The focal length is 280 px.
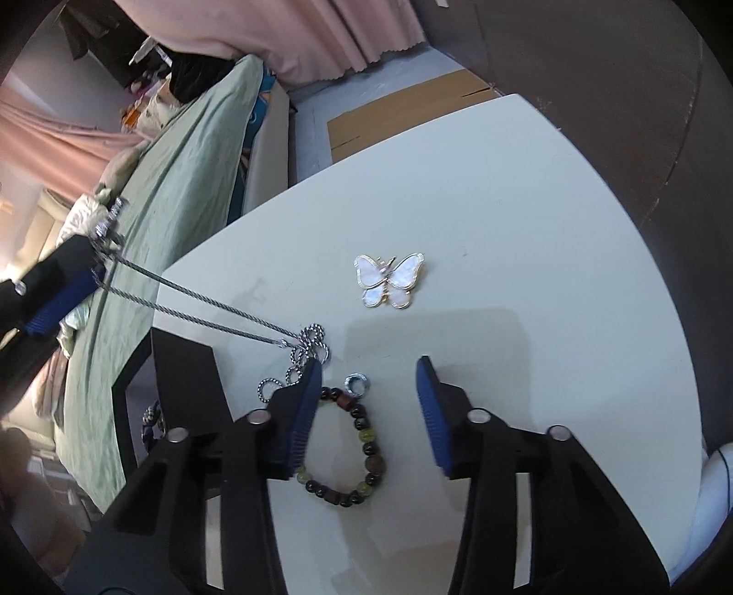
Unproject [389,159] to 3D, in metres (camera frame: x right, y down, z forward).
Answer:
(0.017, -0.099, 0.193)

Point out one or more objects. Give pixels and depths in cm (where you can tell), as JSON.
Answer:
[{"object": "white bench", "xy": [526, 256], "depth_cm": 12.8}, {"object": "beaded bracelet", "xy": [352, 446]}, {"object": "chain necklace", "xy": [211, 321]}, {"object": "butterfly brooch", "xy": [388, 280], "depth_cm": 15.4}]

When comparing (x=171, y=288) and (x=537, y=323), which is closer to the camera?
(x=537, y=323)

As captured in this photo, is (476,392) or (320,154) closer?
(476,392)

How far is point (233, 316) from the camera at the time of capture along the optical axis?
0.20 m

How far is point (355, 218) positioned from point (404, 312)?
7.7 centimetres

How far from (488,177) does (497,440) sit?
148 millimetres

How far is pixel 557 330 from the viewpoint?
10.9cm

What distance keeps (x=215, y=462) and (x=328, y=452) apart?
8.4 centimetres

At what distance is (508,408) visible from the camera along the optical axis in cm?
10.8

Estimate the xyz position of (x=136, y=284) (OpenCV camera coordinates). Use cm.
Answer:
(-37.5, -1.4, 34.6)

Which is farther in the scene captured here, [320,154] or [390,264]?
[320,154]

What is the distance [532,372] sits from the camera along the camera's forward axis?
109mm

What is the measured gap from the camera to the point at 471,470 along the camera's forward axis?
0.06m

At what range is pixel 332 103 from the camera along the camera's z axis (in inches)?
45.54

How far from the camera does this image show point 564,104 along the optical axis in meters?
0.44

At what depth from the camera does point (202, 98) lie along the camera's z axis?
816mm
